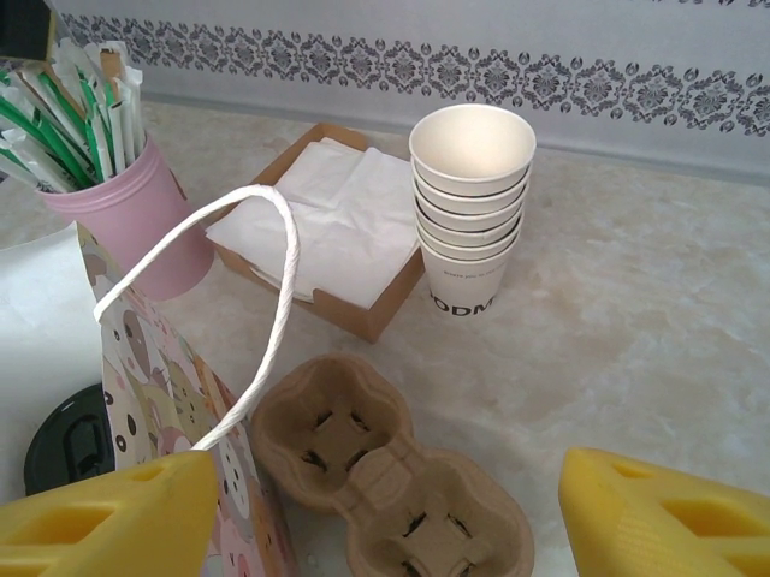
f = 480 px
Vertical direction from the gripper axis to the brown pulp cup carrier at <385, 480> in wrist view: down
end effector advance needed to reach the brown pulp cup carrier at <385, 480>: 163 millimetres
